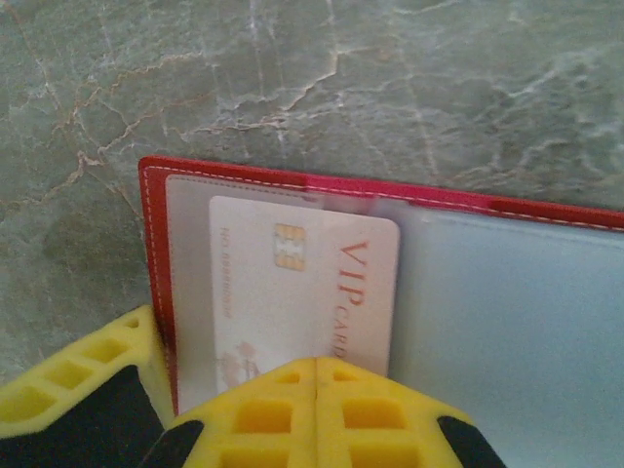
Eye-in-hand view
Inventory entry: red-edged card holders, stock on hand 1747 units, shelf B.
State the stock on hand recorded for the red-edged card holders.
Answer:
The stock on hand is 1747 units.
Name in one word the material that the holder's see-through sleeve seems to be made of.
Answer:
Plastic
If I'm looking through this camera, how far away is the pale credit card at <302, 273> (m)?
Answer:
0.100 m
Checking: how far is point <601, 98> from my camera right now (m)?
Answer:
0.069 m
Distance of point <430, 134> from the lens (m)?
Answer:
0.084 m
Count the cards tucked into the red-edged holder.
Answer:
There is one card in the holder.
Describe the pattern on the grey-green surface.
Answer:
Pale, marble-like veins
